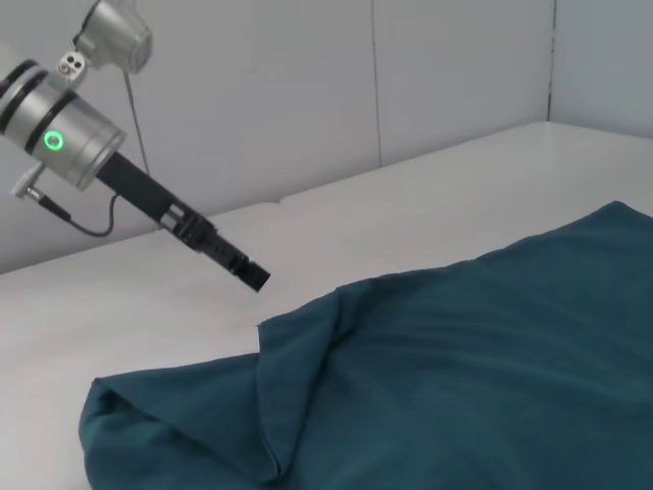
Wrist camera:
**Depth-wise, which is further back, the pale wall at (305, 91) or the spot at (403, 461)?**
The pale wall at (305, 91).

**Camera-to-spot at (70, 468) range?**
436 millimetres.

**Pick the farther one: the spot at (349, 358) or the spot at (476, 140).**
The spot at (476, 140).

**Can you tell how far the spot at (373, 266) is from the camera?**
683 millimetres.

**The spot at (196, 266) or the spot at (458, 22): which one is farther away from the camera?**
The spot at (458, 22).

**how far away is the spot at (476, 140) from the pale wall at (305, 91)**
364 millimetres.

